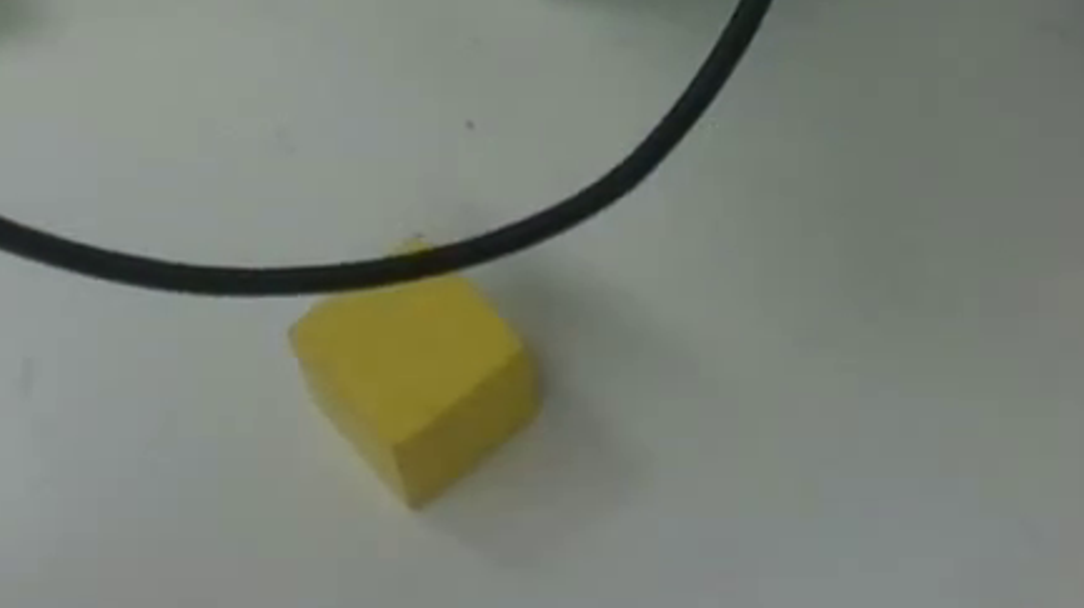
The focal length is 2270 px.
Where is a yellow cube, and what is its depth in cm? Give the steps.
Position in the image: (416, 361)
Endpoints: (356, 295), (487, 454)
Size in the image = sqrt((487 - 356)**2 + (454 - 295)**2) = 206 px
Real size ~ 4.4 cm
Distance = focal length * real size / size in the image = 2270 * 4.4 / 206 = 48.5 cm
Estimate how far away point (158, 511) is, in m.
0.481
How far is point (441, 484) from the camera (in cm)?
47.8
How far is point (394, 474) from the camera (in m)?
0.463
